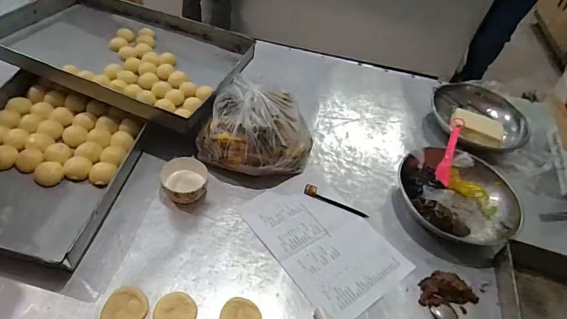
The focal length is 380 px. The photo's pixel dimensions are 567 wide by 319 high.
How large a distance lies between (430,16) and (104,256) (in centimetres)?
227.3

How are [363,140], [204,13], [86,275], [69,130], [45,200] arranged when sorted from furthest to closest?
[204,13], [363,140], [69,130], [45,200], [86,275]

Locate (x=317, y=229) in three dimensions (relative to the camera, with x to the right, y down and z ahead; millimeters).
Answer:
(66, 139, 764)

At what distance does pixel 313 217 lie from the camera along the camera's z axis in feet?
2.565

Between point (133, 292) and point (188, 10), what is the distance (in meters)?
1.947

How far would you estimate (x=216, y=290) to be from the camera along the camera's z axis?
0.652 m

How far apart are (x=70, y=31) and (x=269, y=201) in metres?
0.773

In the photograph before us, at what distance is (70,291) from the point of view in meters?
0.609

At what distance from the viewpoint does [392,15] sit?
7.850 feet

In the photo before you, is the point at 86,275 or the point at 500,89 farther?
the point at 500,89

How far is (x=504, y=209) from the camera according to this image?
822 mm

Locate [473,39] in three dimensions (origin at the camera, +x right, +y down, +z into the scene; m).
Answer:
(1.099, -0.698, 2.307)

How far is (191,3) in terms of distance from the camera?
2171 mm

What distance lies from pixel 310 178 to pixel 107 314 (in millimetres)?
470

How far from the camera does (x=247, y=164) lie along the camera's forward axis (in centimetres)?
78.4

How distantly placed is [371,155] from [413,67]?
1.767 meters

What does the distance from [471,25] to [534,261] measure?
1.858 metres

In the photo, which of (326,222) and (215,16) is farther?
(215,16)

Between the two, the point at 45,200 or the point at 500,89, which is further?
the point at 500,89

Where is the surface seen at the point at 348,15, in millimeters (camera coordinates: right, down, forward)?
(403, -909, 2449)

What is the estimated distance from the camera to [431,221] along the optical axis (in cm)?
76.5

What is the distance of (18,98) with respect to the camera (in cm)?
84.8

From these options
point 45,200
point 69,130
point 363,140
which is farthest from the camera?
point 363,140
